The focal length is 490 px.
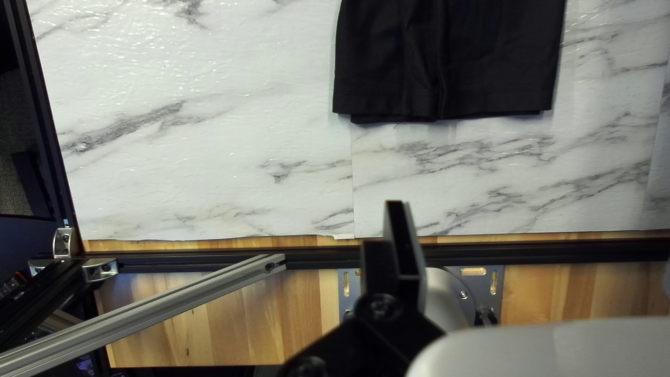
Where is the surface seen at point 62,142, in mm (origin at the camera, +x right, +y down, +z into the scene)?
(-287, -48, 520)

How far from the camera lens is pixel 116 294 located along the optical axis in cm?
58.0

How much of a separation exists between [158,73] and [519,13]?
35.1cm

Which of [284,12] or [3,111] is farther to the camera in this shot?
[3,111]

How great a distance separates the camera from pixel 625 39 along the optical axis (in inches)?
18.52

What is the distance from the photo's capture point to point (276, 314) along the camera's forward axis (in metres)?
0.578

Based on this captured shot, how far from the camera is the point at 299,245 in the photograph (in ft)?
1.792

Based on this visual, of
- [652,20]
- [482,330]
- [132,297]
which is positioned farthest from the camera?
[132,297]

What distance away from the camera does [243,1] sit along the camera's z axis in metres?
0.474

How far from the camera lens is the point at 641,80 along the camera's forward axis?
48.1 centimetres

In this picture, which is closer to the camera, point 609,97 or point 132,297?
point 609,97

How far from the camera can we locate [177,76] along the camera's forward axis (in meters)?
0.496

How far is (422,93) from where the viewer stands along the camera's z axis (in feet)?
1.544

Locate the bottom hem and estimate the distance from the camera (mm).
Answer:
(446, 111), 483 mm

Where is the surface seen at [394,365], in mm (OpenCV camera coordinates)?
(12, 36, 97)

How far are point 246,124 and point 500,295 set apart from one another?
341 mm

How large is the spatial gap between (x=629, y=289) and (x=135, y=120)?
57.3 cm

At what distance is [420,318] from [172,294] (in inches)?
16.11
